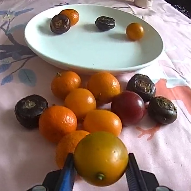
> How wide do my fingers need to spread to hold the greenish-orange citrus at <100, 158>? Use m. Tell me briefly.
Roughly 0.034 metres.
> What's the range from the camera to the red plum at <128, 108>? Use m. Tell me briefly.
Estimated at 0.191 metres.
